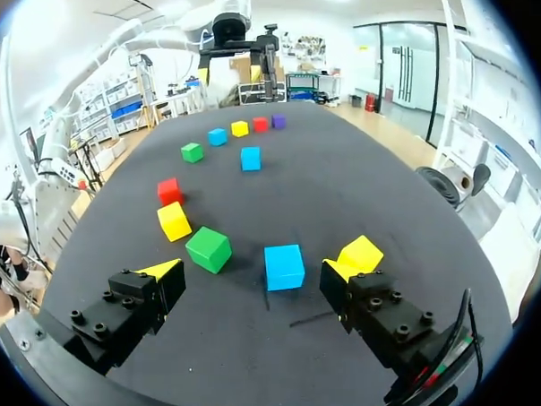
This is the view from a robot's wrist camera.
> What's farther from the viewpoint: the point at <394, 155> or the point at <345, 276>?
point at <394, 155>
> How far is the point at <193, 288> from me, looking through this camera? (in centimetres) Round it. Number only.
16
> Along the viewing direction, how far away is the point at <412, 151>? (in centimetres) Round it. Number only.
218
